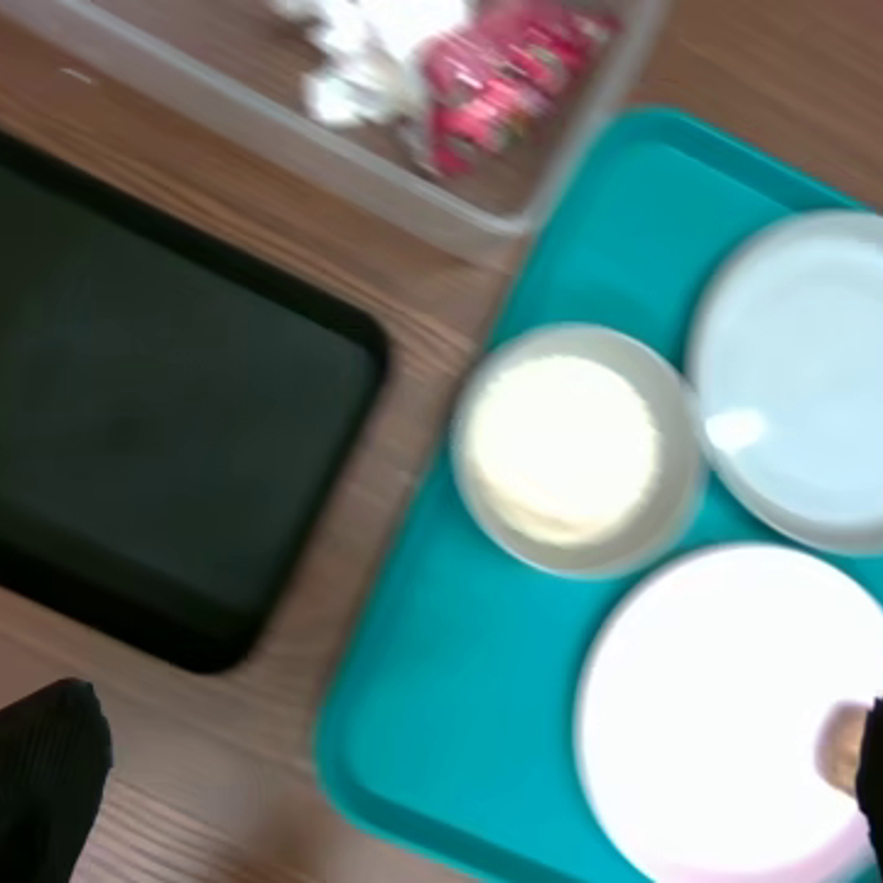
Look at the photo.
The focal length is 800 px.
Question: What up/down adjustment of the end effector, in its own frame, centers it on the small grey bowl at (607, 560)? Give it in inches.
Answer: 6.1 in down.

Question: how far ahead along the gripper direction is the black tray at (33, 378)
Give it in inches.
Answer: Roughly 11.8 in.

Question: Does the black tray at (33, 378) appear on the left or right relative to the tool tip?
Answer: Left.

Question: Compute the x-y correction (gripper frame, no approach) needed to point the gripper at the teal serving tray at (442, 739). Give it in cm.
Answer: 2.2 cm to the left and 24.7 cm down.

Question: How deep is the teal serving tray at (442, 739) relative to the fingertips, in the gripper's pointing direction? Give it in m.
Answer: Roughly 0.232 m.

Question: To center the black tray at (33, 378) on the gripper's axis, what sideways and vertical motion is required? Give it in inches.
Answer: 8.9 in to the left and 2.9 in down.

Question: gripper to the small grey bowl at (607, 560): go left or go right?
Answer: Right.

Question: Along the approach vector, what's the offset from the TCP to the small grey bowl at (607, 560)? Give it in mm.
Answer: Roughly 261 mm.

